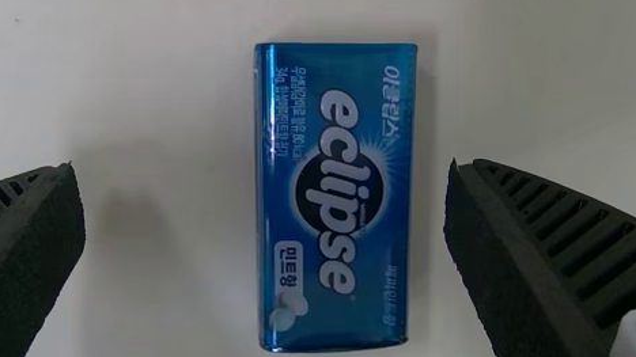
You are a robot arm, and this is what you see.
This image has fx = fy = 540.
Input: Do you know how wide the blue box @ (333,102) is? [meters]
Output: 0.037 meters
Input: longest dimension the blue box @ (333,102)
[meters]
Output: 0.076 meters
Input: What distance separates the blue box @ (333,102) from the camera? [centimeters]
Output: 12.7 centimeters
